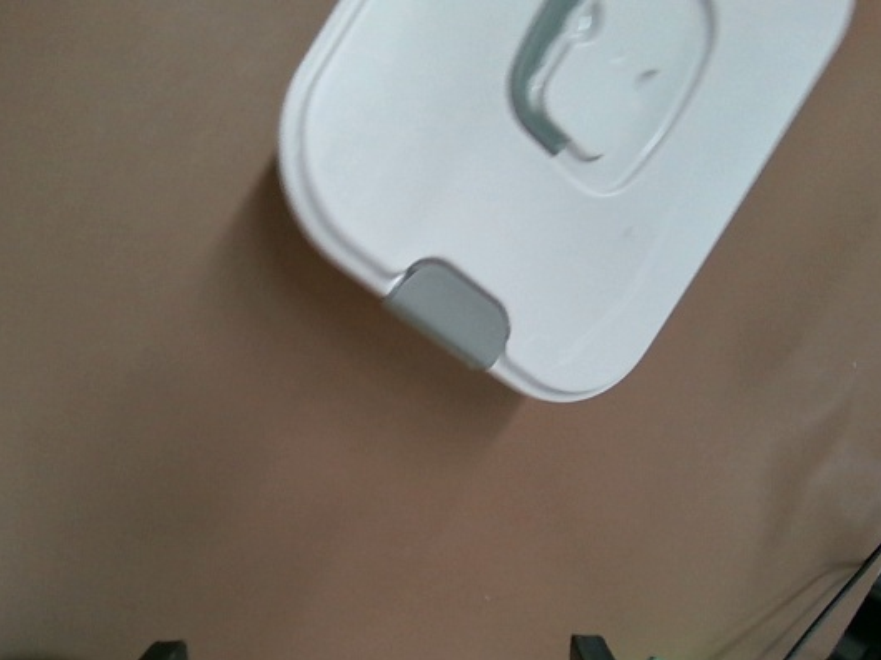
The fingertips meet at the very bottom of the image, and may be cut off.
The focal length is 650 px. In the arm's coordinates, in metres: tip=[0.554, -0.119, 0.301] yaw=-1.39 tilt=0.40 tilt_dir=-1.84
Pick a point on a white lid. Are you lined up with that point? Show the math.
White lid: at (527, 170)
Spot straight below the gripper: (251, 392)
Offset right in the image ≈ 0.129 m
Offset up in the image ≈ 0.134 m
Image right, in the arm's axes = (cos(yaw), sin(yaw)) = (cos(-1.39), sin(-1.39)) = (0.180, -0.984)
Image up, in the arm's axes = (-sin(yaw), cos(yaw)) = (0.984, 0.180)
Move = offset right × image right + offset up × image up = 0.129 × (0.180, -0.984) + 0.134 × (0.984, 0.180) = (0.155, -0.103) m
Target = tip + move = (0.554, -0.119) + (0.155, -0.103) = (0.709, -0.222) m
Distance to move = √(0.155² + (-0.103)²) = 0.186 m
Lined up (within 0.02 m)? 0.186 ≥ 0.02, so no
